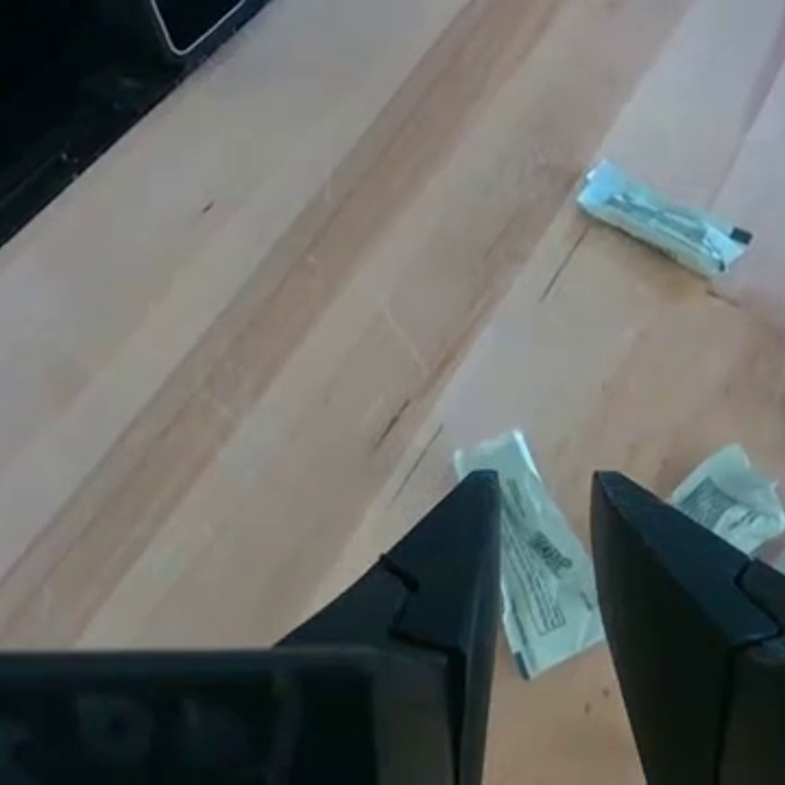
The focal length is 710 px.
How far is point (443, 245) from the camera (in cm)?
23.5
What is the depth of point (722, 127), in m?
0.27
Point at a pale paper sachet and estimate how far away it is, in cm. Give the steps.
Position in the image: (552, 622)
Edges: (499, 438), (566, 656)
Span in pixels = sqrt((566 - 499)^2 + (656 - 438)^2) = 228 px
True span: about 5.9 cm
Distance from the camera = focal length * true span / span in pixels = 710 * 5.9 / 228 = 18.4 cm
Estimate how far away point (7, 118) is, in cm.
23.6
